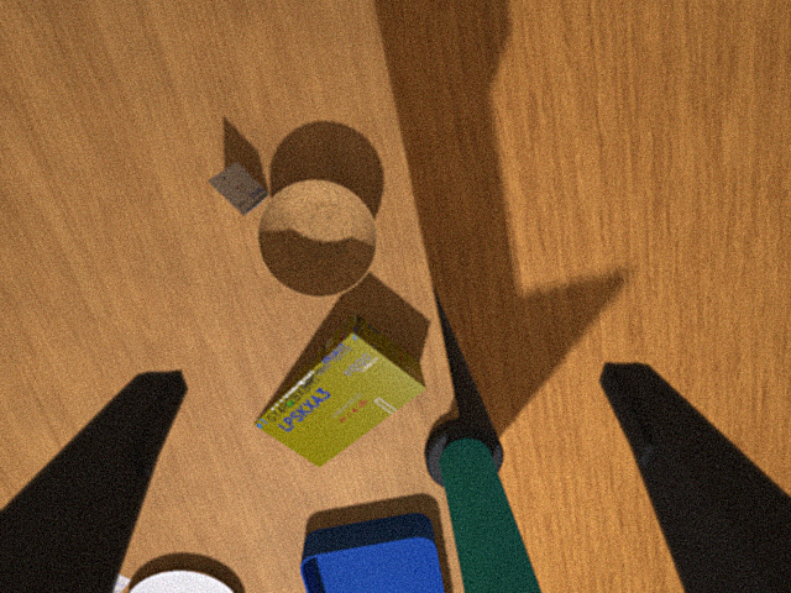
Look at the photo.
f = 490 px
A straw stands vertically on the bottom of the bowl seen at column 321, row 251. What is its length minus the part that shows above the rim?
roughly 46 mm

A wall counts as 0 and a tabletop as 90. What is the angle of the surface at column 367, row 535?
roughly 0 deg

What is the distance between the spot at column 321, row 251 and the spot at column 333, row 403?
roughly 159 mm

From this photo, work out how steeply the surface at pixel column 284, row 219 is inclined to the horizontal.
roughly 48 deg

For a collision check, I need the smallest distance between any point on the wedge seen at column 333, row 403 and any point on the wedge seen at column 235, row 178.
roughly 142 mm

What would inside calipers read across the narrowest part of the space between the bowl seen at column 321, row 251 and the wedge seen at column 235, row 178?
roughly 12 mm

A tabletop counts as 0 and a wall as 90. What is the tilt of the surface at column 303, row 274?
roughly 58 deg

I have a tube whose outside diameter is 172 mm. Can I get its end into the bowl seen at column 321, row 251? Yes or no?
no

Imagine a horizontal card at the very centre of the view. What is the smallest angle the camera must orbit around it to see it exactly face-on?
roughly 19 deg

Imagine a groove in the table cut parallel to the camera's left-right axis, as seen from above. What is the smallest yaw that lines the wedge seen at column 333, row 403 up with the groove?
roughly 49 deg

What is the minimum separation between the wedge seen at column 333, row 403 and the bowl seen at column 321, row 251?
roughly 38 mm

